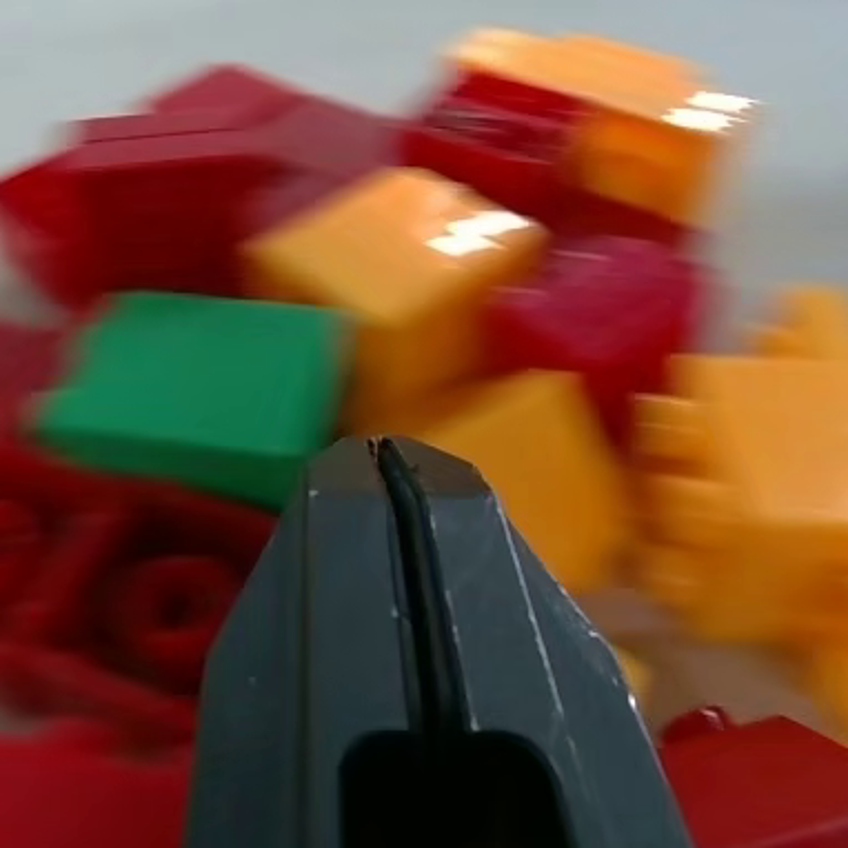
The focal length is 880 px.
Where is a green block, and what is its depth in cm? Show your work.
Pixel: (209, 394)
Opposite edges: (73, 358), (333, 415)
Size in the image = √((333 − 73)² + (415 − 358)²) = 266 px
Actual size ≈ 4.1 cm
Depth = focal length × actual size ÷ size in the image = 880 × 4.1 ÷ 266 = 13.6 cm
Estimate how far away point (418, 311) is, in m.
0.13
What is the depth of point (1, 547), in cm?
12.6
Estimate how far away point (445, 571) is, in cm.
6.8
